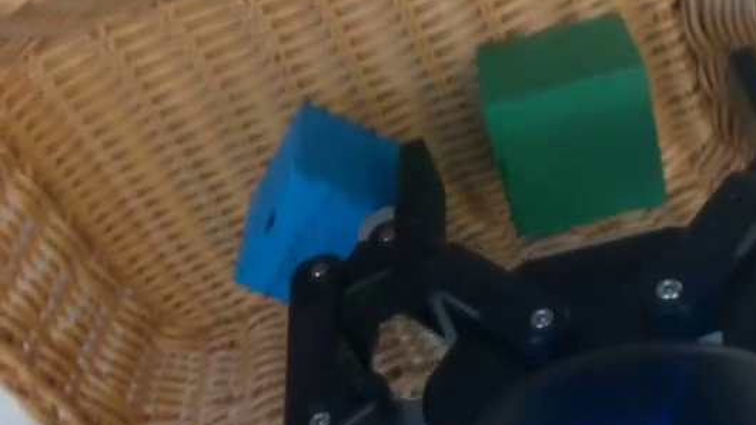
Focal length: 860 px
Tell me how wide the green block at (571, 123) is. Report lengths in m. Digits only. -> 0.049
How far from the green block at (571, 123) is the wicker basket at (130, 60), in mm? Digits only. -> 156
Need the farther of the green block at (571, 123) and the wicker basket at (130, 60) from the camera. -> wicker basket
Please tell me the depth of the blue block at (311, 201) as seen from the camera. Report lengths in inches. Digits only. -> 10.7
